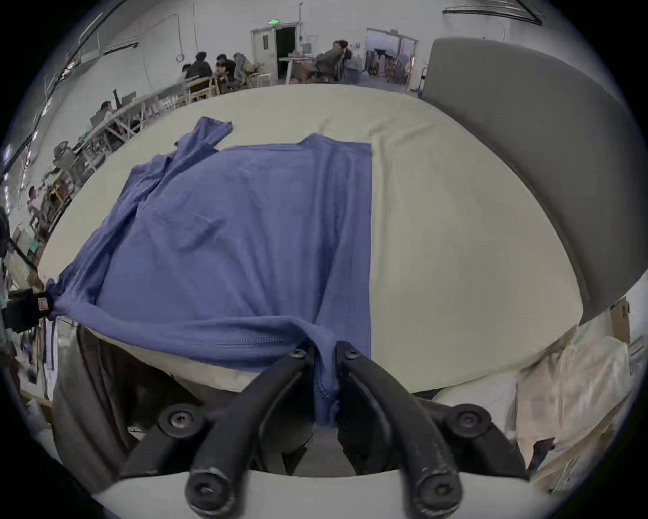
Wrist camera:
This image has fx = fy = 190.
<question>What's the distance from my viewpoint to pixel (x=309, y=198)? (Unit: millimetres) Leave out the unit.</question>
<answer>228</answer>
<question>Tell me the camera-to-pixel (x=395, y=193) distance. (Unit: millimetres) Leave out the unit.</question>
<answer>248</answer>
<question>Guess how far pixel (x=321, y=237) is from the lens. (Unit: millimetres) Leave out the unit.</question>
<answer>202</answer>
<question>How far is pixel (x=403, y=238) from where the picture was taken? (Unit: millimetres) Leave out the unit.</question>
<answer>204</answer>
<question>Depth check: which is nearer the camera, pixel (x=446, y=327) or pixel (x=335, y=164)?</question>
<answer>pixel (x=446, y=327)</answer>
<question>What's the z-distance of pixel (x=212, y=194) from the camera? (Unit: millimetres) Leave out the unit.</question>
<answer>160</answer>
